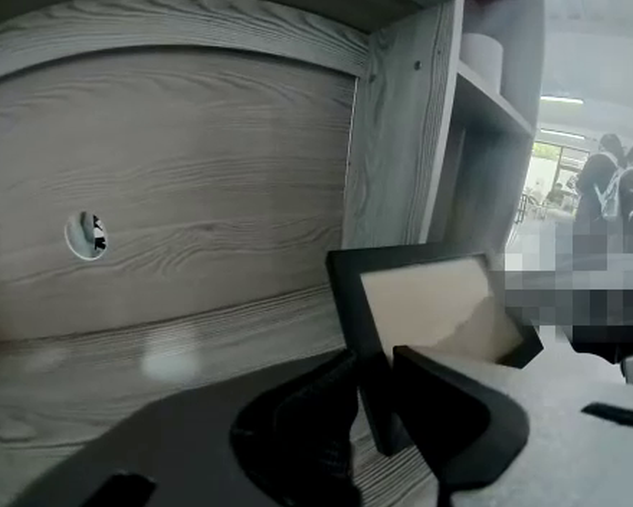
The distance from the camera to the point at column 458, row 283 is 12.2 cm.
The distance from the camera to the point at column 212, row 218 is 22.9 cm.
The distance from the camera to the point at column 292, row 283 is 30.4 cm.
